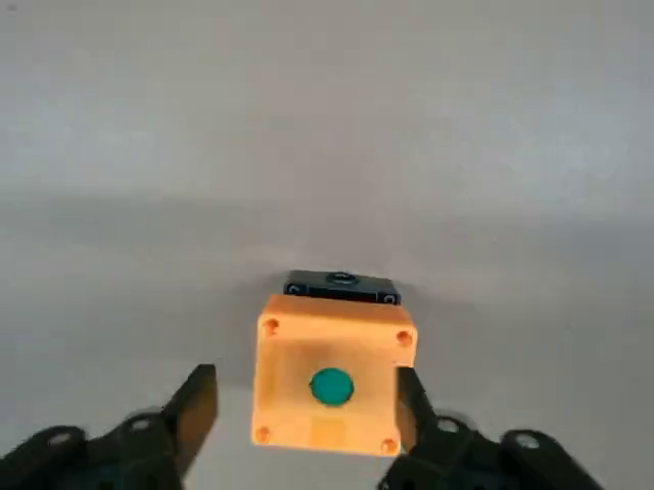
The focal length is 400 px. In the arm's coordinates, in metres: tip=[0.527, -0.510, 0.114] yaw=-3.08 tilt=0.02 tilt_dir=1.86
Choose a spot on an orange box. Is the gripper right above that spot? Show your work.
Orange box: pixel (308, 336)
Spot straight below the gripper: (312, 343)
Offset right in the picture ≈ -0.002 m
Offset up in the picture ≈ 0.003 m
Picture right, in the arm's axes = (cos(yaw), sin(yaw)) = (cos(-3.08), sin(-3.08)) = (-0.998, -0.062)
Picture up, in the arm's axes = (-sin(yaw), cos(yaw)) = (0.062, -0.998)
Move = offset right · picture right + offset up · picture up = -0.002 · (-0.998, -0.062) + 0.003 · (0.062, -0.998) = (0.002, -0.003) m
Target = tip + move = (0.527, -0.510) + (0.002, -0.003) = (0.529, -0.513) m
Distance to move = √(0.002² + (-0.003)²) = 0.004 m
Lined up (within 0.02 m)? 0.004 < 0.02, so yes
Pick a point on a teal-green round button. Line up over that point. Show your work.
Teal-green round button: pixel (332, 385)
Spot straight below the gripper: (312, 343)
Offset right in the picture ≈ 0.010 m
Offset up in the picture ≈ -0.022 m
Picture right, in the arm's axes = (cos(yaw), sin(yaw)) = (cos(-3.08), sin(-3.08)) = (-0.998, -0.062)
Picture up, in the arm's axes = (-sin(yaw), cos(yaw)) = (0.062, -0.998)
Move = offset right · picture right + offset up · picture up = 0.010 · (-0.998, -0.062) + (-0.022) · (0.062, -0.998) = (-0.011, 0.021) m
Target = tip + move = (0.527, -0.510) + (-0.011, 0.021) = (0.516, -0.489) m
Distance to move = √((-0.011)² + 0.021²) = 0.024 m
Lined up before moving (within 0.02 m)? 0.024 ≥ 0.02, so no
